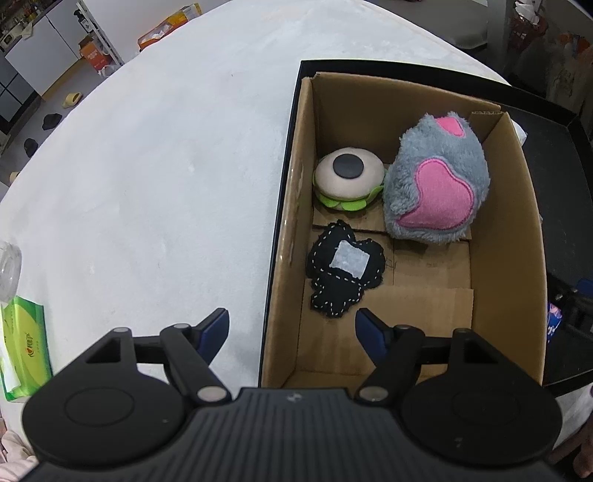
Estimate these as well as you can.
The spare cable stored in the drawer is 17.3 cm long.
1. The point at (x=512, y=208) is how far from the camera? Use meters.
roughly 0.143 meters
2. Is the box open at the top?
Yes, it's open.
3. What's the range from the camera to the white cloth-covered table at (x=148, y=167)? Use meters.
roughly 0.297 meters
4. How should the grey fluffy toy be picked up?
Grip it gently around its plush body and lift it straight up, clear of the box walls.
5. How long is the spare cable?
17.3 cm
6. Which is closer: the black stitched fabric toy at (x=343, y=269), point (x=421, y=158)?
point (x=421, y=158)
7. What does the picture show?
A gripper is held over an open cardboard box with a few soft toys inside, on a table with a white covering.
